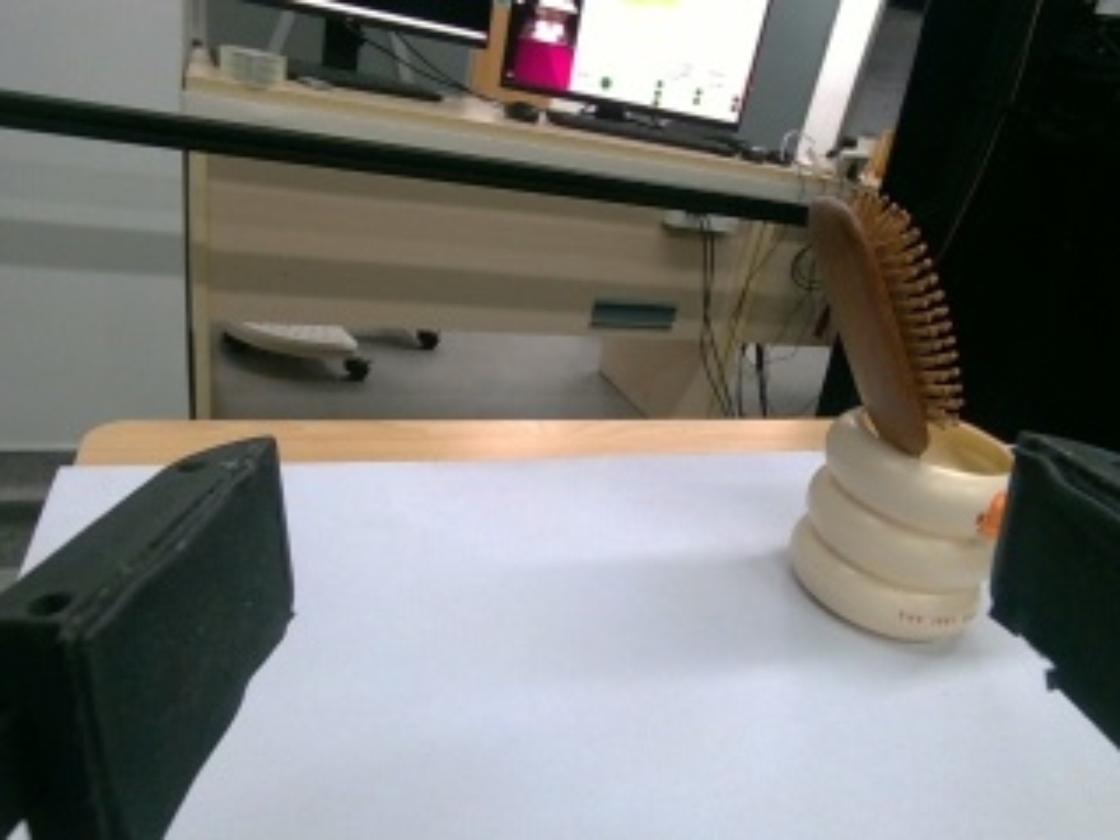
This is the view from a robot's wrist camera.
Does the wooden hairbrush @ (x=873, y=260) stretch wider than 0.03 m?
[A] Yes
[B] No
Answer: A
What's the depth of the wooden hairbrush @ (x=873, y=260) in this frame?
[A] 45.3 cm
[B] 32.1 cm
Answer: B
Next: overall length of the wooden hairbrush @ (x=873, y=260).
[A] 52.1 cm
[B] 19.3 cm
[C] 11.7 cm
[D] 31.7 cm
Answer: C
